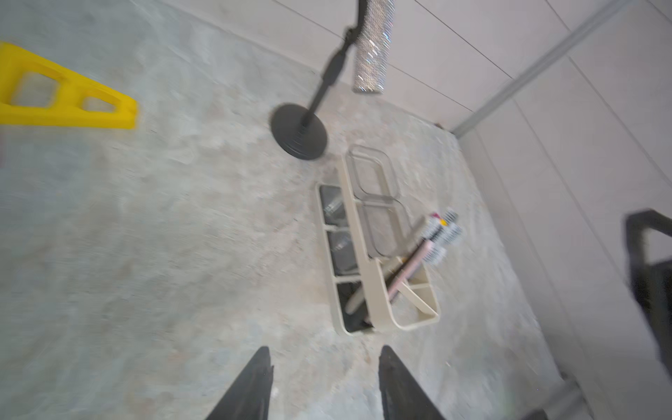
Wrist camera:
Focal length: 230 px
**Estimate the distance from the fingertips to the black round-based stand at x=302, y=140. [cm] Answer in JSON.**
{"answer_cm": 36.4}

